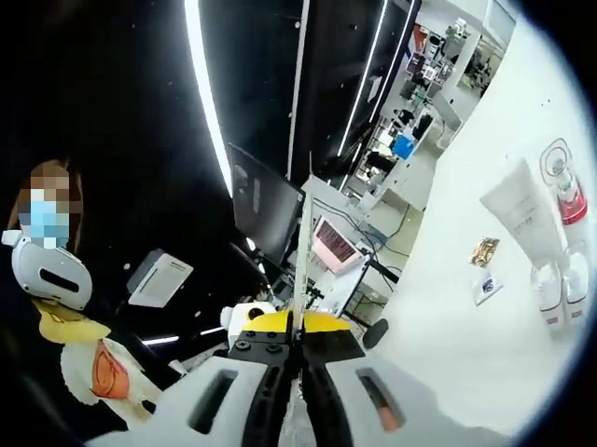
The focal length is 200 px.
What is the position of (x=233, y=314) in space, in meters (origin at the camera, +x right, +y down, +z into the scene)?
(-0.085, 0.124, 0.242)

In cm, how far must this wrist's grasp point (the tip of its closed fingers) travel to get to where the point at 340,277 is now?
85.3

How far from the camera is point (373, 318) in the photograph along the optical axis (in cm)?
207.0

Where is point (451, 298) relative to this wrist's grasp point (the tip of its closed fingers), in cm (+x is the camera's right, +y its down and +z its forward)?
(30.4, 9.5, 15.6)

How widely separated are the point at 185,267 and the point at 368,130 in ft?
18.977

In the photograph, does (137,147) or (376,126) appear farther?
(376,126)

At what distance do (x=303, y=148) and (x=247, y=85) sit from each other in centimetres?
219.5

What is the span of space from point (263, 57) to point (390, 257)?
352.0cm

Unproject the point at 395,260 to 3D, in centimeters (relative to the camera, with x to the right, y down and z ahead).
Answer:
(150.6, 54.7, 269.3)

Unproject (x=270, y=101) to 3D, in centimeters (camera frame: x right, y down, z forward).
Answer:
(-36.2, -180.7, 246.5)

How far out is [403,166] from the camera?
2449 mm

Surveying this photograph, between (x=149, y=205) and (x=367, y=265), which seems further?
(x=149, y=205)

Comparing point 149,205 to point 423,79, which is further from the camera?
point 423,79

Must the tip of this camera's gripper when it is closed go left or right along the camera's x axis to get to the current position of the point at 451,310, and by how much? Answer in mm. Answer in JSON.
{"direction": "right", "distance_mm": 287}

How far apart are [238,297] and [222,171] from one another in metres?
3.768

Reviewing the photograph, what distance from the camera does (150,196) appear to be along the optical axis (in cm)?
188.5

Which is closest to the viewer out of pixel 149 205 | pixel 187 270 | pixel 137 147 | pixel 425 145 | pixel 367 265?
pixel 367 265

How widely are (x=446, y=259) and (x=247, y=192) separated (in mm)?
773

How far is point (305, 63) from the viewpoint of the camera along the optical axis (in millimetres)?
2324

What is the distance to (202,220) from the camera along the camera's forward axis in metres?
2.905

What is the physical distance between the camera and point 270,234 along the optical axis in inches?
36.60

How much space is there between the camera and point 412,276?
529 mm

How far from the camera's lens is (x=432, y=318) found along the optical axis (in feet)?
1.000

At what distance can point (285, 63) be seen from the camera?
209.4 centimetres

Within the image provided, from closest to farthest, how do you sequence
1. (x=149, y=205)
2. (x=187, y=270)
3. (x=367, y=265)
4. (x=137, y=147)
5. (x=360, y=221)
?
(x=367, y=265), (x=137, y=147), (x=149, y=205), (x=187, y=270), (x=360, y=221)

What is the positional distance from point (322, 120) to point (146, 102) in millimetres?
3472

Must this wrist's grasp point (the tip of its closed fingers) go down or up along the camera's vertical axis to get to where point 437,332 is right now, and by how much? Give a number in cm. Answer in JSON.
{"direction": "down", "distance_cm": 15.2}
